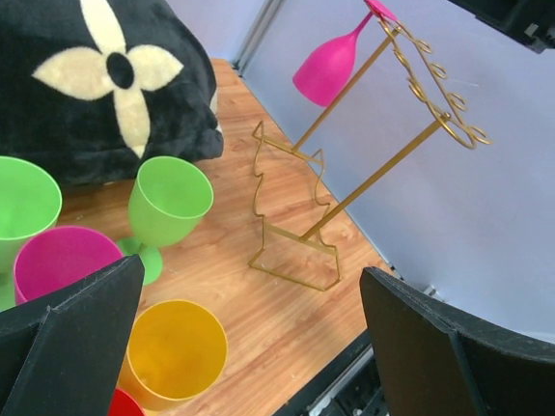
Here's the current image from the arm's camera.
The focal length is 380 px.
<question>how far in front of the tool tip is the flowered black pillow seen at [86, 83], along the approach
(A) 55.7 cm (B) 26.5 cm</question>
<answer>B</answer>
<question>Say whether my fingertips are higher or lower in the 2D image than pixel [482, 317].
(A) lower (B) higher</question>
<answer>B</answer>
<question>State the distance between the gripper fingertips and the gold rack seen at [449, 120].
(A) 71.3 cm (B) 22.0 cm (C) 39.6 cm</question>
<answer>C</answer>
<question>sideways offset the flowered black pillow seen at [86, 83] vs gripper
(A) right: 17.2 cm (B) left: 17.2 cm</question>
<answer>B</answer>
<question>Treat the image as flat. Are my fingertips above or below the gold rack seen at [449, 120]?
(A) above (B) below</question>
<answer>B</answer>
